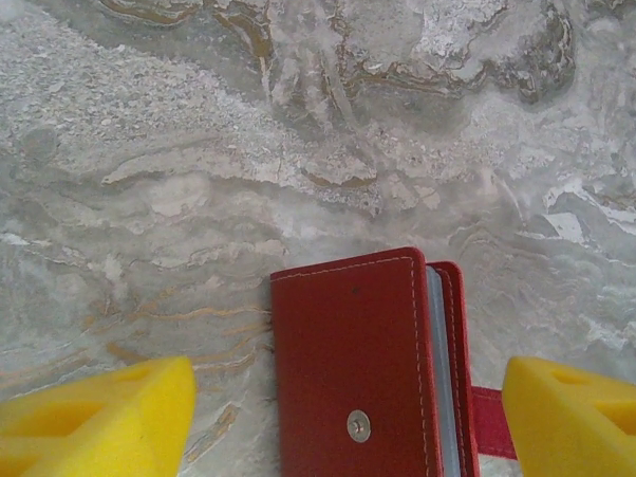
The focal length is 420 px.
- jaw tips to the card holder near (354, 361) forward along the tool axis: 32 millimetres.
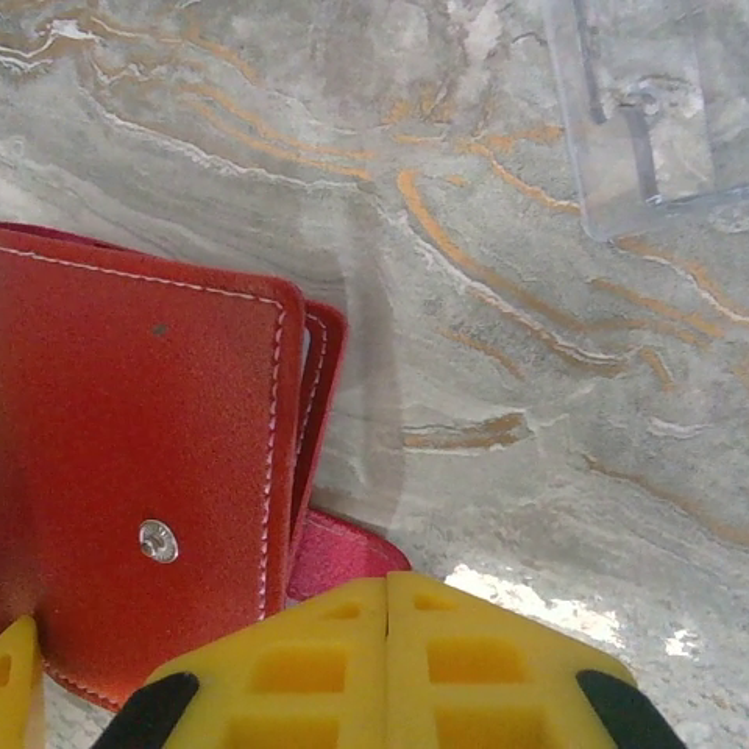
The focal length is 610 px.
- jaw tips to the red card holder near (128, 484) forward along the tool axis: 22 millimetres.
